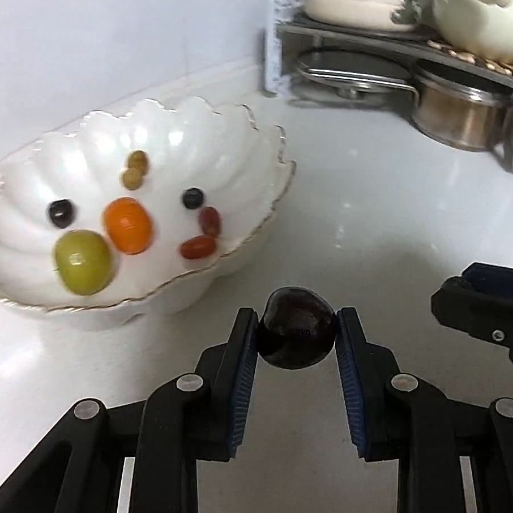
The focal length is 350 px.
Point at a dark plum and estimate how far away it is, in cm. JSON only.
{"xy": [298, 336], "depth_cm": 11.0}
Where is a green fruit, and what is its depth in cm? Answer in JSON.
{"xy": [82, 262], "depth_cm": 20.7}
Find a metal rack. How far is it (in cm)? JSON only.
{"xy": [414, 46], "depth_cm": 38.3}
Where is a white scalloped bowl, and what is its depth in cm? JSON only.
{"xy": [210, 133], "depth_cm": 34.4}
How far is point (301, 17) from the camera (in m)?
0.459
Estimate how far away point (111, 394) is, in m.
0.183
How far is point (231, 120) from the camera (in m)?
0.335
